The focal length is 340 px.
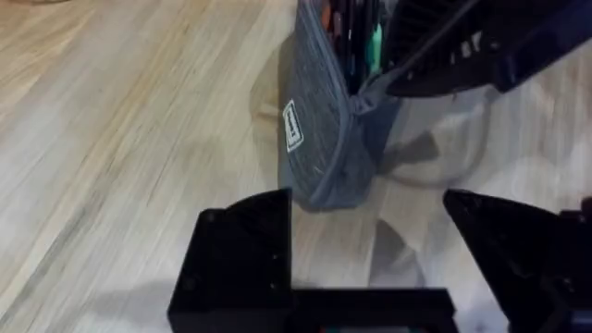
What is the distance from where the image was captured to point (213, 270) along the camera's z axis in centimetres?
10.8

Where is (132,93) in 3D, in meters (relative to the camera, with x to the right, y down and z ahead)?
(-0.144, -0.068, 0.301)

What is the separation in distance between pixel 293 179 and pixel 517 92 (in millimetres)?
286

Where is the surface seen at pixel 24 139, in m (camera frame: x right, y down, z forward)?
(-0.217, -0.025, 0.272)

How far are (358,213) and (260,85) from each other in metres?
0.152

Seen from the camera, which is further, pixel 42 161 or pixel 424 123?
pixel 424 123

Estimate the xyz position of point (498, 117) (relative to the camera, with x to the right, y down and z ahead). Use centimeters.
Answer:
(21.9, -5.6, 36.1)

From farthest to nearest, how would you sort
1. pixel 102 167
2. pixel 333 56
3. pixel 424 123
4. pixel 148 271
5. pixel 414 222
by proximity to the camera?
1. pixel 424 123
2. pixel 414 222
3. pixel 102 167
4. pixel 148 271
5. pixel 333 56

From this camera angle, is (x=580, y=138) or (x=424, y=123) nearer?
(x=424, y=123)

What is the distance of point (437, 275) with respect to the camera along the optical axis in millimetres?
290

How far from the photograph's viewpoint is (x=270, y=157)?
0.302 m

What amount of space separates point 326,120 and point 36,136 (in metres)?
0.235

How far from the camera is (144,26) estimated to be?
1.074ft

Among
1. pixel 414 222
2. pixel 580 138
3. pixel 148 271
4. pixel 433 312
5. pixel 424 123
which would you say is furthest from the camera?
pixel 580 138

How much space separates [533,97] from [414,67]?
0.895 feet

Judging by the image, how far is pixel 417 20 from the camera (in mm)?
195

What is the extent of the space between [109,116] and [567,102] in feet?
1.583

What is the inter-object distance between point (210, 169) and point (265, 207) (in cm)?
16.5

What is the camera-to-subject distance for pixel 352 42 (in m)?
0.309

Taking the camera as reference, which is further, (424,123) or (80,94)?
(424,123)

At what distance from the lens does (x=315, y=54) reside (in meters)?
0.234

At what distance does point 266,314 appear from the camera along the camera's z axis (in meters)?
0.094

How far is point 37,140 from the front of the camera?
0.896 ft
